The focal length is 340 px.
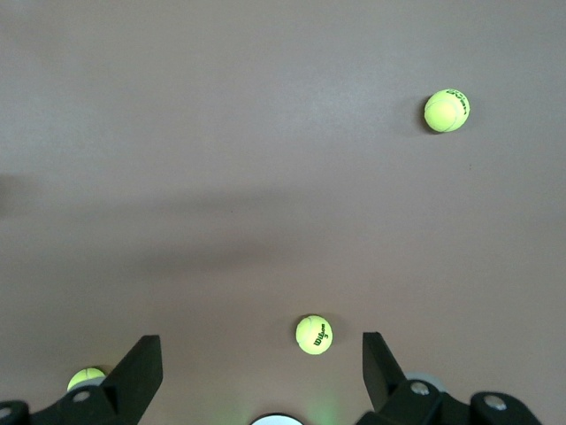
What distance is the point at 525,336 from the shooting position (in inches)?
26.15

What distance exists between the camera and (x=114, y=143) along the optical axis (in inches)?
23.88

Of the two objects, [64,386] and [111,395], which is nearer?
[111,395]

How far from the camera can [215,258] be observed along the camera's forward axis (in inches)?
25.44

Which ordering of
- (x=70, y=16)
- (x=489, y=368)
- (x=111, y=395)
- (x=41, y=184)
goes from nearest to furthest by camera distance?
(x=111, y=395), (x=70, y=16), (x=41, y=184), (x=489, y=368)

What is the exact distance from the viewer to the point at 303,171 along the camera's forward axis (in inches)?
23.99

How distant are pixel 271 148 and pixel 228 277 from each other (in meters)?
0.26

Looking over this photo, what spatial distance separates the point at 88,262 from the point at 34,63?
362 mm

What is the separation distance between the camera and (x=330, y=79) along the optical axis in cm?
57.6

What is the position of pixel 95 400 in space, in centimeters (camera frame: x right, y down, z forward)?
(-5.7, 5.6, 10.1)

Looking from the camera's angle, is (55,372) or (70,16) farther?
(55,372)

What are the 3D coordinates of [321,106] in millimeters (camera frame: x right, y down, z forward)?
(62, -184, 586)

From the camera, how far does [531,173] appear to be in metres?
0.60

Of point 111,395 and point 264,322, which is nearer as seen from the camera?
point 111,395

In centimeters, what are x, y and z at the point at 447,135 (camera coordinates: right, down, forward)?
(28.2, -13.7, 59.0)

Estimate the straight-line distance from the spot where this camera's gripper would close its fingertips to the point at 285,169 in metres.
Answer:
0.47

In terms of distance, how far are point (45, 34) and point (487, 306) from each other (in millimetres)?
932

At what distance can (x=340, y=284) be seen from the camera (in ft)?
2.14

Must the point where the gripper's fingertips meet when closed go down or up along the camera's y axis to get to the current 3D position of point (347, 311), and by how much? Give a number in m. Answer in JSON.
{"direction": "down", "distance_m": 0.129}

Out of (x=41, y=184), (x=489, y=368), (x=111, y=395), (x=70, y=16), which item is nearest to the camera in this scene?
(x=111, y=395)

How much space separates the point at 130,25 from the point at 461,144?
23.55 inches

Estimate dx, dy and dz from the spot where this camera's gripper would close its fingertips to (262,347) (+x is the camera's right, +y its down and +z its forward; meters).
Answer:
(-0.035, 0.207, 0.519)

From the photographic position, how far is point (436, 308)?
65.7cm

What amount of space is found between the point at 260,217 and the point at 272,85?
0.23 m

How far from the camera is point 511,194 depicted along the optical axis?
608 mm

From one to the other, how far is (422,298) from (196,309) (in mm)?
437

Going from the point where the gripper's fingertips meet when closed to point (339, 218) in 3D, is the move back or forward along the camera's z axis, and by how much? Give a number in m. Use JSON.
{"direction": "forward", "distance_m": 0.462}
